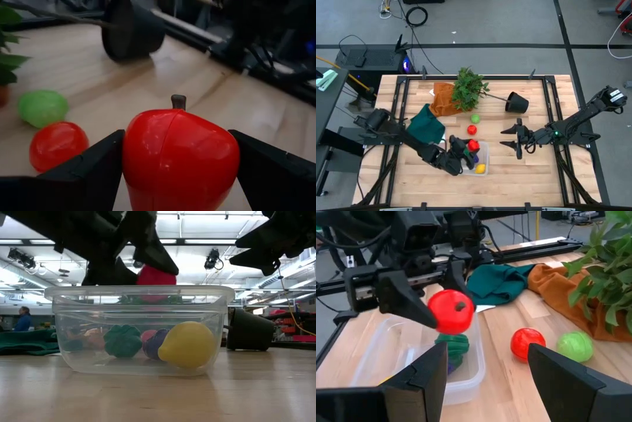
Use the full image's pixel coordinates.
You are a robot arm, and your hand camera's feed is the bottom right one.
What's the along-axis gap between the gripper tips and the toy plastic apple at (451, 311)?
10.8 centimeters
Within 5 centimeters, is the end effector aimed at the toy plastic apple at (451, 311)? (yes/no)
Yes
